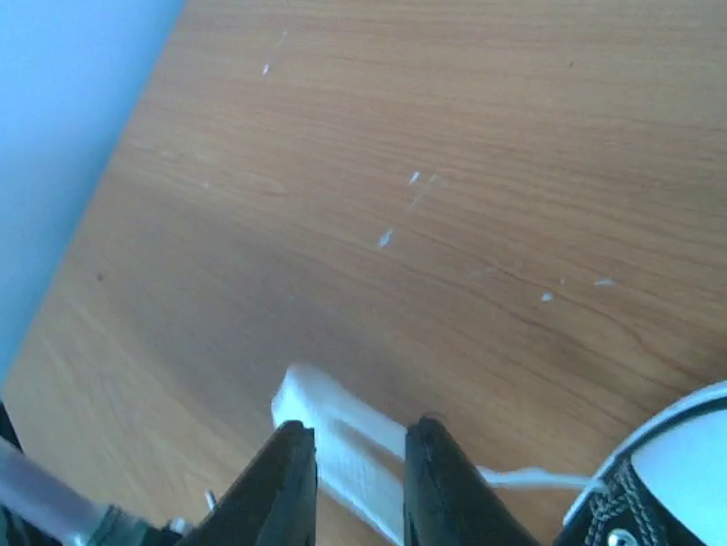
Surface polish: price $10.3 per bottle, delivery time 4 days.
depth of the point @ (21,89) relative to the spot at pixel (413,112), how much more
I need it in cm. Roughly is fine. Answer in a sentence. Depth difference is 24 centimetres.
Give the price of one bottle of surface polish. $10.3
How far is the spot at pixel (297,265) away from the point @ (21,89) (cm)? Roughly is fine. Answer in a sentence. It comes to 43 centimetres.
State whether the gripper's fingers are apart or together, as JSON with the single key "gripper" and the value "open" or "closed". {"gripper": "open"}
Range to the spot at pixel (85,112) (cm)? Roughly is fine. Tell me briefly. Looks like 61 centimetres.
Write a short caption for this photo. Gripper over a scuffed wooden surface
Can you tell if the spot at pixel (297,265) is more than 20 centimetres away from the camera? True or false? True.
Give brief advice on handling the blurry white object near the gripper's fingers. Move slowly; avoid snagging its thin white strand
